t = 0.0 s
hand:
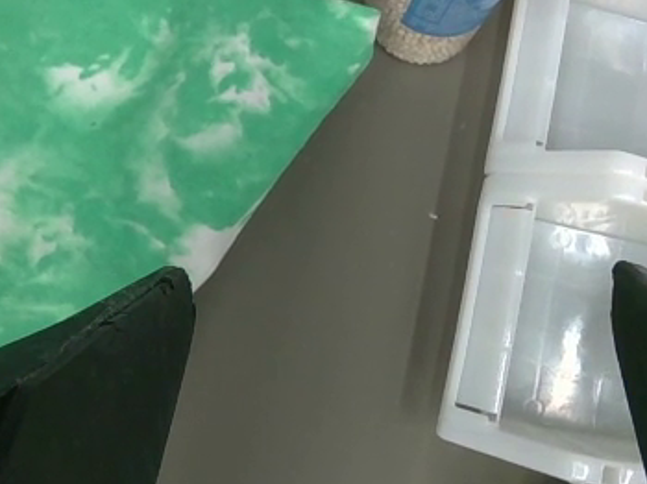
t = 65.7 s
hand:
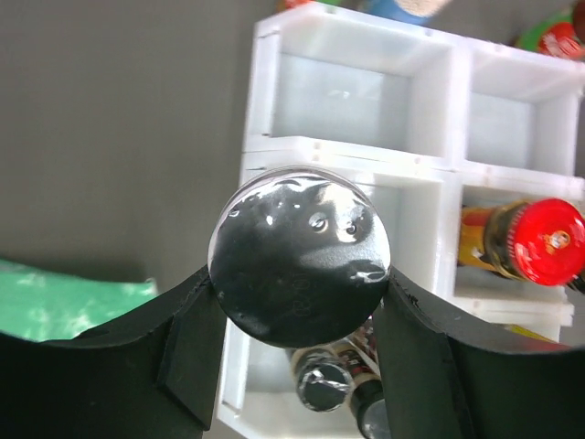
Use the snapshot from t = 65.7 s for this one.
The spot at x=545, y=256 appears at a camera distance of 25.8 cm.
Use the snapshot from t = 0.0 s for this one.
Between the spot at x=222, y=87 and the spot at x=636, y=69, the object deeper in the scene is the spot at x=636, y=69.
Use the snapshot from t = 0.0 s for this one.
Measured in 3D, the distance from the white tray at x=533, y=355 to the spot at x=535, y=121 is 11.5 cm.
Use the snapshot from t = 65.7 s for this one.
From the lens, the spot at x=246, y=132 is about 32.3 cm away.
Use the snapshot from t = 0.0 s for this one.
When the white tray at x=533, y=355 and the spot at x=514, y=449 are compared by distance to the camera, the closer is the spot at x=514, y=449.
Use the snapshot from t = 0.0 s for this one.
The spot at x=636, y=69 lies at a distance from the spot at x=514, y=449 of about 21.3 cm.
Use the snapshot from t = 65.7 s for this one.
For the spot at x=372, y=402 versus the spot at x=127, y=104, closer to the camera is the spot at x=372, y=402.
